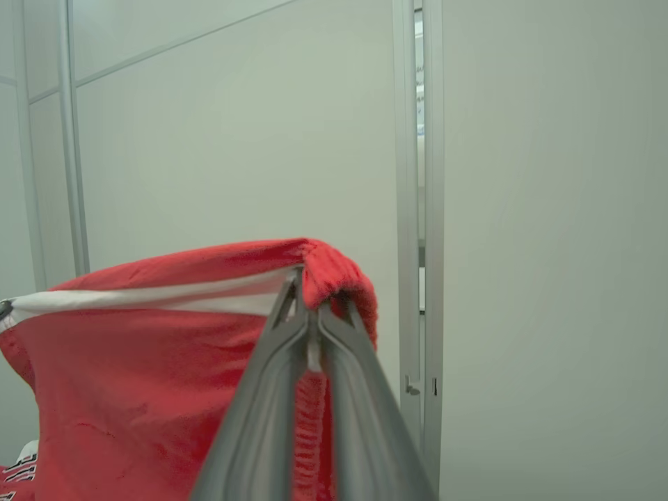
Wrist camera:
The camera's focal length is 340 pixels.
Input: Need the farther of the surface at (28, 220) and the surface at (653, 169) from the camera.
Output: the surface at (28, 220)
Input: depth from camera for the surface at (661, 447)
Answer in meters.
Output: roughly 0.474m
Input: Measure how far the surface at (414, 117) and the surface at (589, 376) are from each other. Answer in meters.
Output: roughly 0.443m
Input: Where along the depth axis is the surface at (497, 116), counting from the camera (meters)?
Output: roughly 0.492m
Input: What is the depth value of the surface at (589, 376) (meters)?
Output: roughly 0.495m
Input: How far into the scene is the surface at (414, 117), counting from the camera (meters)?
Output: roughly 0.531m
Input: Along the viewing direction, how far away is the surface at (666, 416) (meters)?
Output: roughly 0.470m
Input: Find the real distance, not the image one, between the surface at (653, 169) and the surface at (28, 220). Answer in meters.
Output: roughly 1.191m
